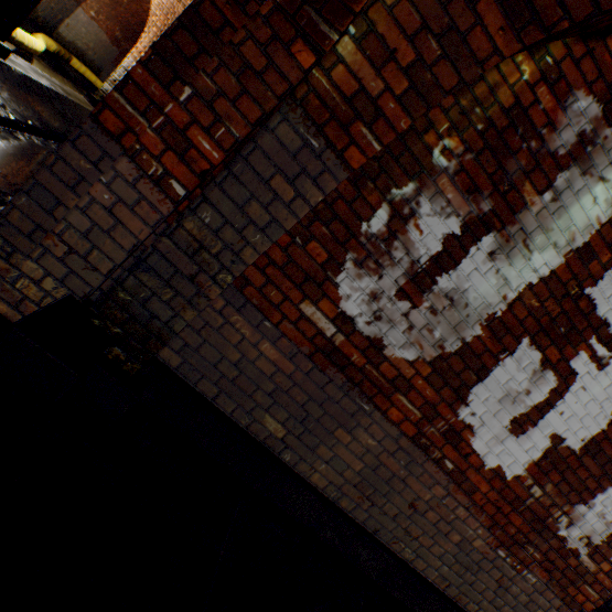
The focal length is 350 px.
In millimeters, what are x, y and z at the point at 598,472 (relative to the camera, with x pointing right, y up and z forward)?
(2353, -1341, 3035)

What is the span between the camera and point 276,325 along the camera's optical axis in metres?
2.22

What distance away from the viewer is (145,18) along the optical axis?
621 inches

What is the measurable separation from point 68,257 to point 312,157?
1389 millimetres

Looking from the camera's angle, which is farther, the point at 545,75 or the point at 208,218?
the point at 545,75

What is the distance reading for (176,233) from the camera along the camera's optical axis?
1.78 meters

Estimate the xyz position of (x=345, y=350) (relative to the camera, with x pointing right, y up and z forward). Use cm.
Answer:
(26, -29, 235)

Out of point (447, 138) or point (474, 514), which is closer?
point (447, 138)

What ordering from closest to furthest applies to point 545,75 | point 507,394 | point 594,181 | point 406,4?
point 406,4
point 545,75
point 594,181
point 507,394

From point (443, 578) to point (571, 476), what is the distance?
53.1 inches

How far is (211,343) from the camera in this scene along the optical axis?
2184mm

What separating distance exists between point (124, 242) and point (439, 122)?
1878mm

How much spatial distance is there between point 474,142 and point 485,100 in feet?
0.74

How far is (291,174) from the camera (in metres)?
1.77

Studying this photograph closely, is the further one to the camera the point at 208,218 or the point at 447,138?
the point at 447,138

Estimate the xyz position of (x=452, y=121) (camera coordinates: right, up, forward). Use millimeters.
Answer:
(833, 1052, 2024)

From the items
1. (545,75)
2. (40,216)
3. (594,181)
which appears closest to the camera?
(40,216)

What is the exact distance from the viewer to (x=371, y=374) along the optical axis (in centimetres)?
243

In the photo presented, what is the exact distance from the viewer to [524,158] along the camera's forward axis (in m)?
2.15

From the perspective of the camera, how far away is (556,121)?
6.96 feet

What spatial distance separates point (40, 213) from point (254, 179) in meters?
1.22

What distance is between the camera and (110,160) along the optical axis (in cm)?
184

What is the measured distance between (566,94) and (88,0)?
18.7 metres
